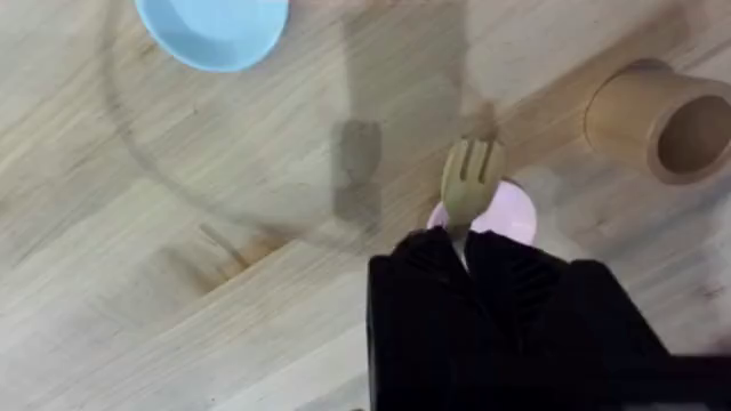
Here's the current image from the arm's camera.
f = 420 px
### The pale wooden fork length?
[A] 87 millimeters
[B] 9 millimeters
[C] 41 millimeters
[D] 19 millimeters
[C]

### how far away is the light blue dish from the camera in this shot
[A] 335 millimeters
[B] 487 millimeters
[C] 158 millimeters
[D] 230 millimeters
[D]

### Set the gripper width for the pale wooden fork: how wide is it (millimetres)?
25 millimeters

